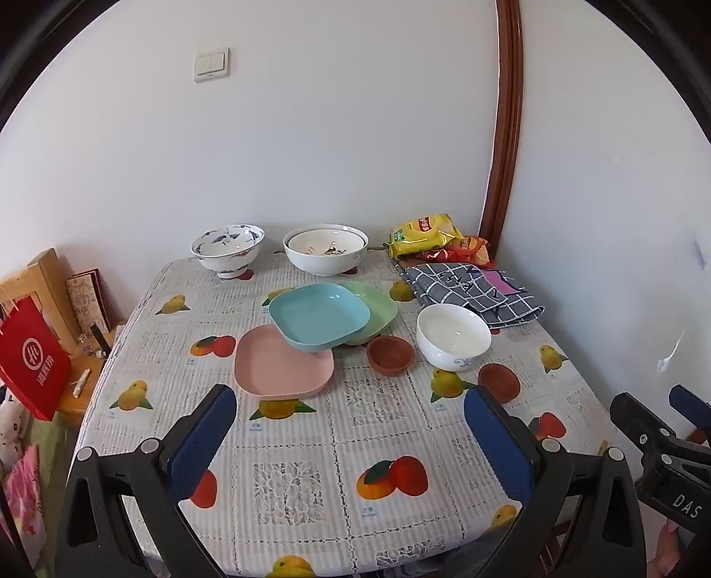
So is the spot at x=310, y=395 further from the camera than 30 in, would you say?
no

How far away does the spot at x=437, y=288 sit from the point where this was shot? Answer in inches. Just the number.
19.7

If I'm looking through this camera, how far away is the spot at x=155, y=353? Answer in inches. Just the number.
15.3

